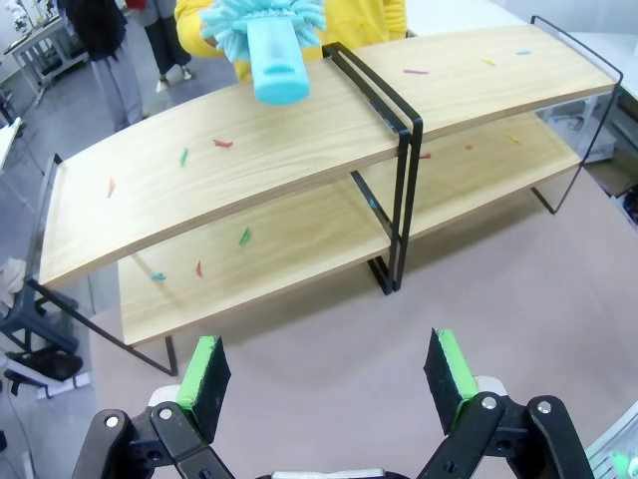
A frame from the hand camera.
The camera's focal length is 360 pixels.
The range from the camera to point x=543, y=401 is 8 cm.
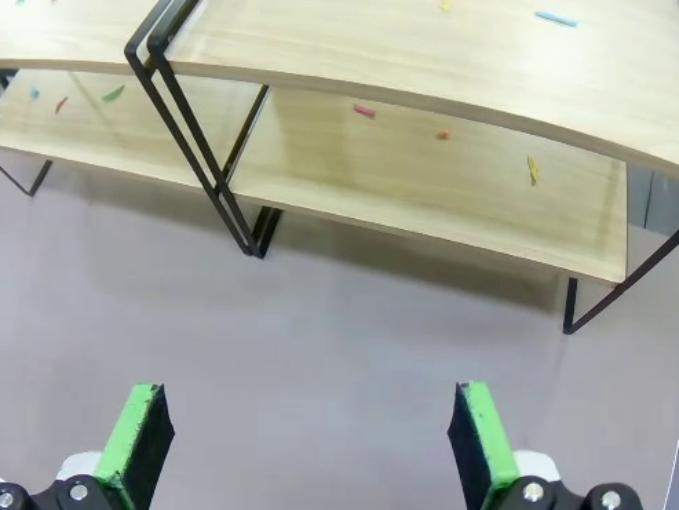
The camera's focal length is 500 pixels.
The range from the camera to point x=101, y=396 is 57 cm.
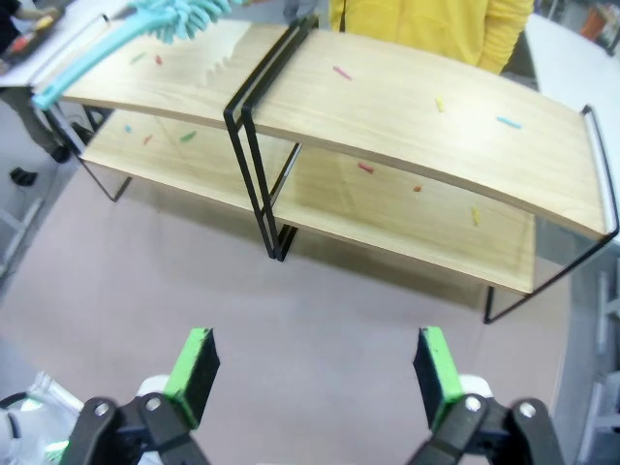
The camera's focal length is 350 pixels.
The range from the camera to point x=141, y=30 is 26 cm.
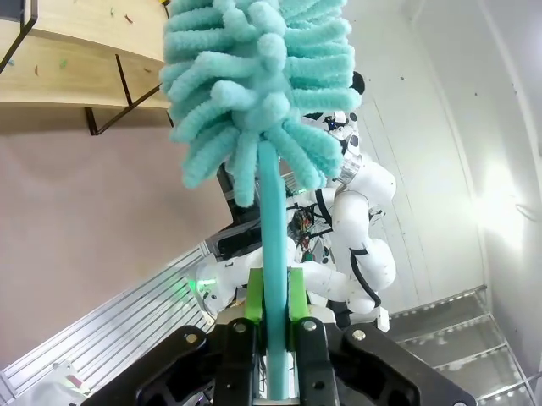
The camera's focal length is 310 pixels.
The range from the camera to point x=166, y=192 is 97 cm.
